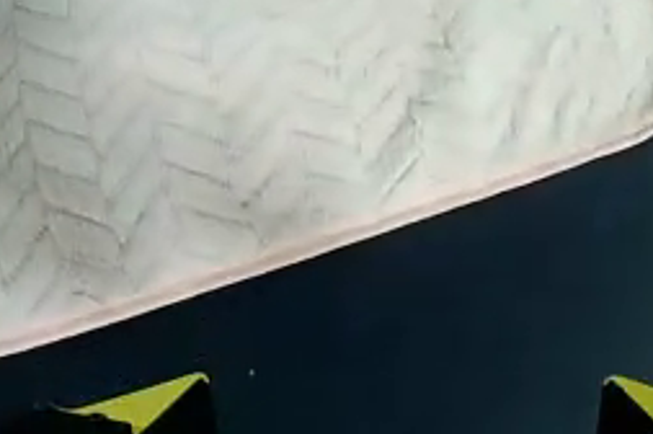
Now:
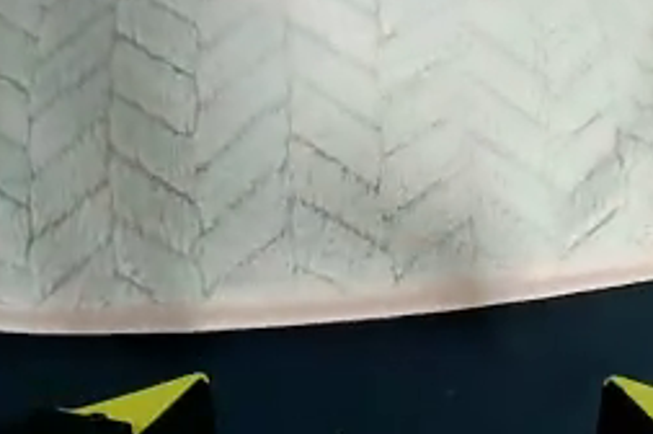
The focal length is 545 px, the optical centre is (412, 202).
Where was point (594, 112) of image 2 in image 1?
[388, 89]
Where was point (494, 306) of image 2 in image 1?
[336, 249]
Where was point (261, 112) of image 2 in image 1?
[143, 151]
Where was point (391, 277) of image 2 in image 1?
[258, 247]
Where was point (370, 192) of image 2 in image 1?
[228, 189]
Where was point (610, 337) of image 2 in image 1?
[439, 255]
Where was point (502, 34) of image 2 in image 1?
[304, 49]
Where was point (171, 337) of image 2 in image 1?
[119, 326]
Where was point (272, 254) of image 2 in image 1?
[172, 250]
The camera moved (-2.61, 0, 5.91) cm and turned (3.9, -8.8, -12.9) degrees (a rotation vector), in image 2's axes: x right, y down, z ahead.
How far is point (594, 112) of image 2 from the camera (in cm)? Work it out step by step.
Same point in image 1: (388, 89)
Lens distortion: too large to triangulate
Estimated depth ≈ 17.0 cm
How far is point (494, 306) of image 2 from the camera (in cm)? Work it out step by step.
Same point in image 1: (336, 249)
Lens distortion: small
Corrected for the turn = (336, 249) rotated by (-3.9, 8.8, 12.9) degrees = (407, 277)
Shift in x = 407 - 494 = -87 px
Pixels from centre = 407 - 412 = -5 px
Depth = (focal length · move right - pixels from centre · move ahead) / shift = (545 · (-2.61) - (-5) · 5.91) / (-87) = (-1422.45 - (-29.55)) / (-87) = -1392.9 / (-87) = 16.0 cm
